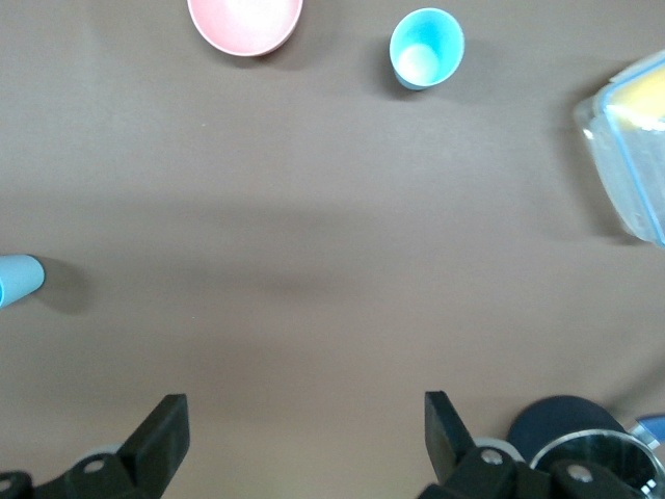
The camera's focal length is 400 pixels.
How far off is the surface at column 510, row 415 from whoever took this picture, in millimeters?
It's about 587 mm away.

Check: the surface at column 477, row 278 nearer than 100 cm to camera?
Yep

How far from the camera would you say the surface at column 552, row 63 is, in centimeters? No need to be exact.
49 cm from the camera.

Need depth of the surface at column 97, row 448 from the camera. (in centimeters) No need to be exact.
Depth: 66 cm.

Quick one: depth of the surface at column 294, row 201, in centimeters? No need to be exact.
55 cm from the camera.

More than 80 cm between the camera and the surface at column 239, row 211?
Nope

